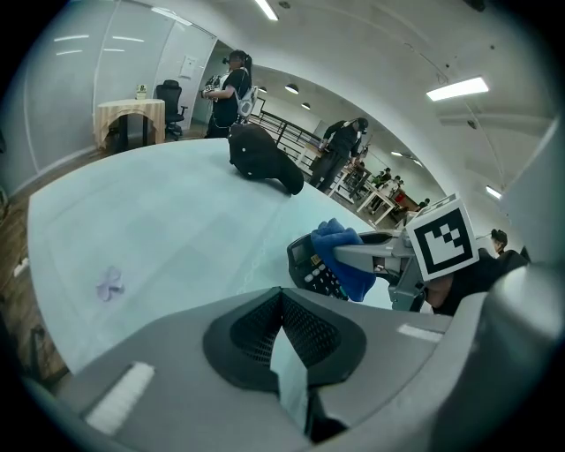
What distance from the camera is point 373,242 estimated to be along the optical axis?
7.99 inches

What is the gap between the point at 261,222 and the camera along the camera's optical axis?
0.910 feet

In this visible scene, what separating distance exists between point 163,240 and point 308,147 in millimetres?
2683

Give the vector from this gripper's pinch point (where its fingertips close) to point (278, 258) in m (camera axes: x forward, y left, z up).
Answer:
(0.123, 0.013, -0.010)

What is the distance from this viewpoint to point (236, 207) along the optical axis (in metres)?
0.27

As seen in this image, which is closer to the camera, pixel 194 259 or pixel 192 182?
pixel 194 259

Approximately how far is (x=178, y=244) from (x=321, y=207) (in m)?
0.45

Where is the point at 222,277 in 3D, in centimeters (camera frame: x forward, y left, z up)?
(16.4, 8.0, -7.4)

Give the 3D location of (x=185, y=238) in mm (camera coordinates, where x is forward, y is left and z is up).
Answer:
(176, 144, -24)

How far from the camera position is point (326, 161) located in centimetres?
211.6

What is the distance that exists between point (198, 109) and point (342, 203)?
4.81 m

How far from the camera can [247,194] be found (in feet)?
1.08

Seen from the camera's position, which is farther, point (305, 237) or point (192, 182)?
point (192, 182)

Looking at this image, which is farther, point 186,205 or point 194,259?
point 186,205

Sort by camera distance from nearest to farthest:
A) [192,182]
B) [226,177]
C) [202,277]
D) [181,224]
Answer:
1. [202,277]
2. [181,224]
3. [192,182]
4. [226,177]

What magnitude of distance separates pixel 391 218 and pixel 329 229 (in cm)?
616.6

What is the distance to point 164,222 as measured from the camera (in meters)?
0.17

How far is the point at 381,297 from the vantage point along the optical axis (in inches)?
11.15

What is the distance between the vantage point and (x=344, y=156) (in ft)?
6.55

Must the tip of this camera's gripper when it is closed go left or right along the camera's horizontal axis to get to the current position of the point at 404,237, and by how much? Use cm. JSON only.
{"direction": "right", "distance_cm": 16.2}

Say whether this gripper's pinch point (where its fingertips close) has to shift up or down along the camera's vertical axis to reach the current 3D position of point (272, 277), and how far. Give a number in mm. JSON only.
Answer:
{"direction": "down", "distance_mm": 33}

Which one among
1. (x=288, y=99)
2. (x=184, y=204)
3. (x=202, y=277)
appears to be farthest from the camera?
(x=288, y=99)

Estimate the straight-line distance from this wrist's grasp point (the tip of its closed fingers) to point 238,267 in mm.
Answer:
106

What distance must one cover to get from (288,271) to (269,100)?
712.6 centimetres

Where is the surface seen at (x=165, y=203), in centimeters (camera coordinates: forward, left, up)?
(19.6, 21.0, 3.5)

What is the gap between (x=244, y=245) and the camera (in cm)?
21.8

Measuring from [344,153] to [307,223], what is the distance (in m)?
2.22
